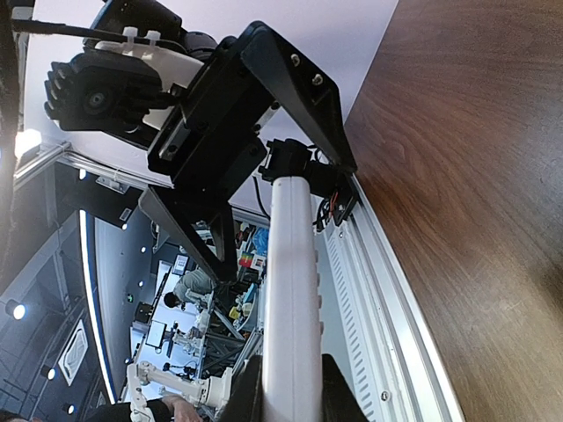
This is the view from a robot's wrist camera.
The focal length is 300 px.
The surface at x=363, y=170 is at a depth of four hundred eighty-one millimetres.
Between the surface at x=158, y=206 and the surface at x=27, y=153, the more distant from the lens is the surface at x=27, y=153.
Between the surface at x=238, y=69 and the surface at x=499, y=188, the greater distance from the camera belongs to the surface at x=499, y=188.
